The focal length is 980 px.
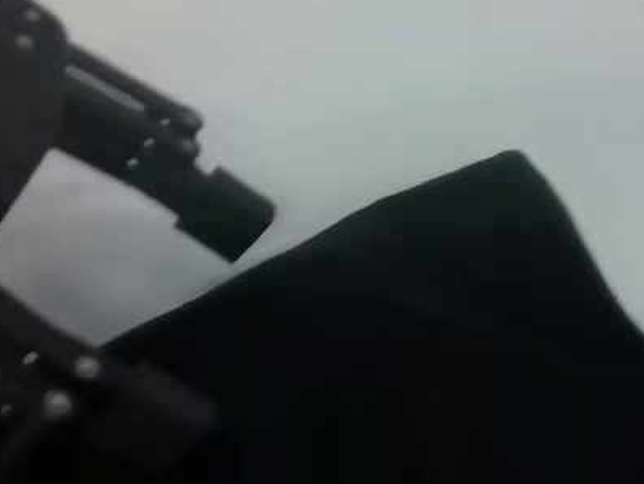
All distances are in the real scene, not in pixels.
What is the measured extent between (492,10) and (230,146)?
0.126m

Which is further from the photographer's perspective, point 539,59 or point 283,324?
point 539,59

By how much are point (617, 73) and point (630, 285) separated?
0.324ft

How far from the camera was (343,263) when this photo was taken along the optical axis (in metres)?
0.268

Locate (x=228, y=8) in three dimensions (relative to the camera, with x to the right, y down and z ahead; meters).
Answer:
(-0.031, -0.079, 0.339)

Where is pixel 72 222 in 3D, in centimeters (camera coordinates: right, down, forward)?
(-6.8, -0.5, 27.5)

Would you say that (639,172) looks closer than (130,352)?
No

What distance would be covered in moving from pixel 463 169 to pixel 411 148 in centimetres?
2.2

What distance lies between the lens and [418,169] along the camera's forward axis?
30.5cm

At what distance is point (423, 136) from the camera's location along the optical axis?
0.314 meters

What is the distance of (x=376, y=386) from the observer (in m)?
0.247

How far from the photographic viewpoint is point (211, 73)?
31.6 cm

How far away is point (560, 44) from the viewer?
0.358 metres

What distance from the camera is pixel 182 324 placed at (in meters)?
0.257

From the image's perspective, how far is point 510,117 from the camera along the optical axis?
328 mm

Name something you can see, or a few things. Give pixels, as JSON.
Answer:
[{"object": "shirt", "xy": [521, 421]}]

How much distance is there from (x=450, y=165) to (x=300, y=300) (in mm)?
78
